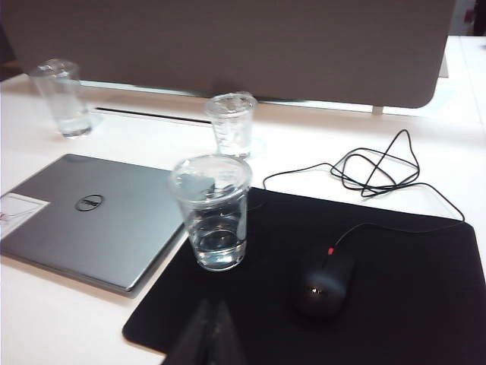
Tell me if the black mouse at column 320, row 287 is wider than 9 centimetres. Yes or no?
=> No
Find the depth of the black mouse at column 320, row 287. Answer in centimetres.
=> 36.4 centimetres
